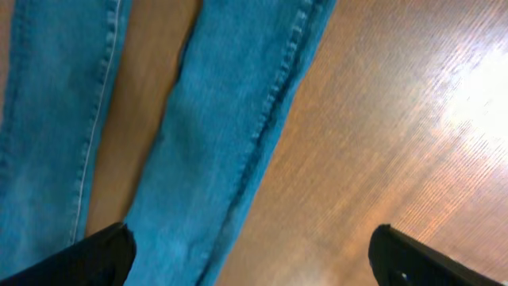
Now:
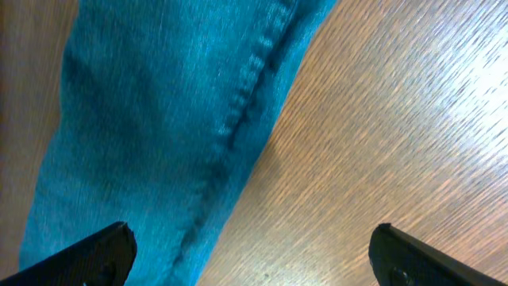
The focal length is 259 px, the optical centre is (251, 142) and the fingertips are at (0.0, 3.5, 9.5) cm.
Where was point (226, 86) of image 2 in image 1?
[255, 111]
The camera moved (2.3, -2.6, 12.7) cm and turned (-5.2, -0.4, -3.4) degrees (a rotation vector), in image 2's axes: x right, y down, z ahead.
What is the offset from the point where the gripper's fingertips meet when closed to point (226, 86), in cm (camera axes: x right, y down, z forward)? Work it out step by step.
In image 1: (255, 111)
Lens distortion: small
Corrected for the turn = (255, 111) rotated by (5.2, 0.4, 3.4) degrees = (259, 87)
Disparity in x = 259 - 226 = 33 px
Pixels from centre = 259 - 251 = 8 px
Depth = (focal length × move right - pixels from centre × move ahead) / disparity = (259 × 2.3 - 8 × 12.7) / 33 = (595.7 - 101.6) / 33 = 494.1 / 33 = 15.0 cm
Right of the camera = (x - centre x) × depth / focal length = (226 - 251) × 15.0 / 259 = -1.4 cm
Down from the camera = (y - centre y) × depth / focal length = (86 - 142) × 15.0 / 259 = -3.2 cm
Offset = (right, down, depth) - fingertips = (-1.4, -3.2, 15.0) - (0.0, 3.5, 9.5) = (-1.4, -6.7, 5.5) cm
Between the fingers? no
